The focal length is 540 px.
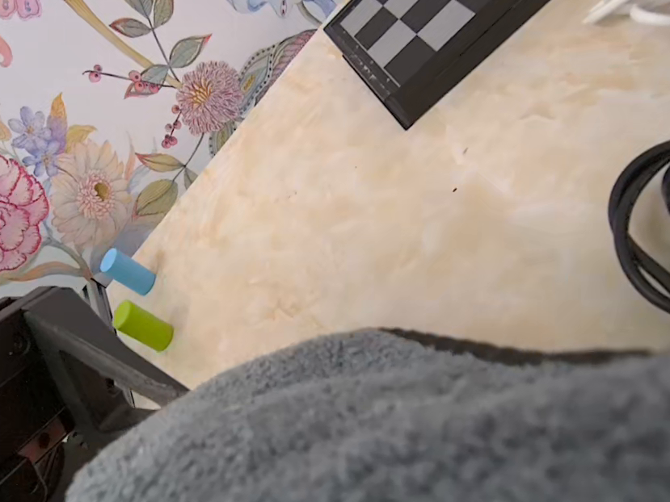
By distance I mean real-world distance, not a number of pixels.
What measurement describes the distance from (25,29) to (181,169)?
23.9 cm

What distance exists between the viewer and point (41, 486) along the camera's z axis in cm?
18.2

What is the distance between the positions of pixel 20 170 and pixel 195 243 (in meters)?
0.241

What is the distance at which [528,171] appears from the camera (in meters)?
0.397

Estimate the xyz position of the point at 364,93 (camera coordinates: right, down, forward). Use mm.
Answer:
(23, -141, 552)

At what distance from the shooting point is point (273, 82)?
0.738 m

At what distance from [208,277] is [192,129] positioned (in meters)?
0.236

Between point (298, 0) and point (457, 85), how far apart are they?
0.320 metres

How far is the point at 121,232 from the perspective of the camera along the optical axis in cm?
72.7

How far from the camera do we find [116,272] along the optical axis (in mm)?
591

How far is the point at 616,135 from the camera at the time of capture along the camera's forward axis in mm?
373

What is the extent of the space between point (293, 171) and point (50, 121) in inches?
12.24

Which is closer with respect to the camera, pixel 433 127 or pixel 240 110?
pixel 433 127

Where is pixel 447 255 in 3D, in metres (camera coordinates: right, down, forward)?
(0.075, 0.004, 0.402)

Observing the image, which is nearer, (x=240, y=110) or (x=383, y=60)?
(x=383, y=60)

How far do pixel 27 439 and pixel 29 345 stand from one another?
0.034 metres

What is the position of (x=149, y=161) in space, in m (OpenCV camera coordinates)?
(-0.250, -0.110, 0.703)

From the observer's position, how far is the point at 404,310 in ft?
1.307

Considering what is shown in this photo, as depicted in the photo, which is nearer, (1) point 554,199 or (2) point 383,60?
(1) point 554,199

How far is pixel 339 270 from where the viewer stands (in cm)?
45.5

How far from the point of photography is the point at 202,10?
0.657 metres

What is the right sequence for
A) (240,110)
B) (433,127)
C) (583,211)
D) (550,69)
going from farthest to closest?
1. (240,110)
2. (433,127)
3. (550,69)
4. (583,211)

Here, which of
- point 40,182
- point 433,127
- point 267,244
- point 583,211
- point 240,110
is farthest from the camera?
point 240,110
